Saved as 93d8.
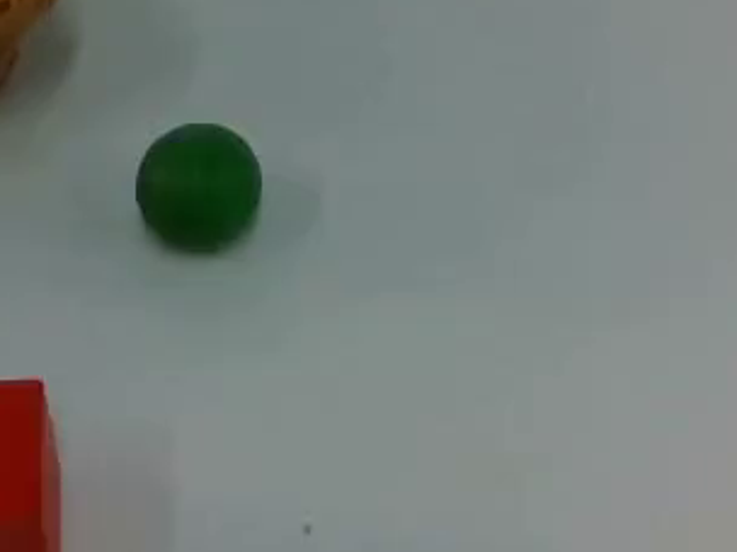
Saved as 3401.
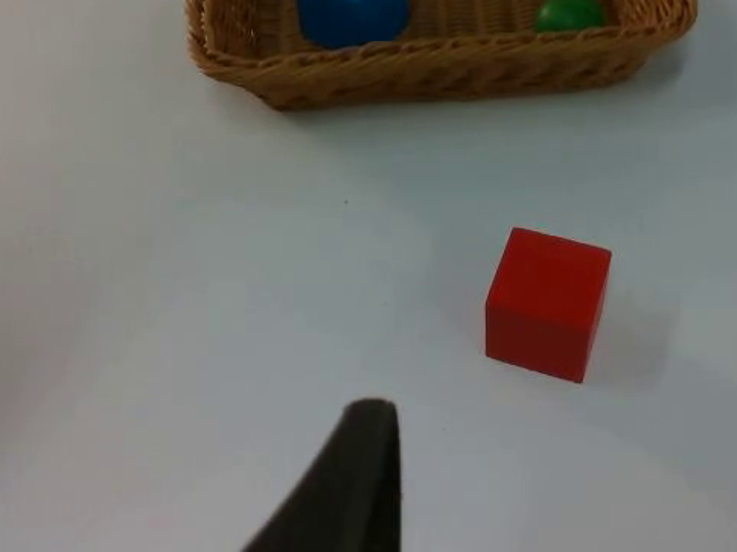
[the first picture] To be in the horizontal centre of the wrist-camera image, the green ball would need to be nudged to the right.
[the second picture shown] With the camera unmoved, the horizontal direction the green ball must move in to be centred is left.
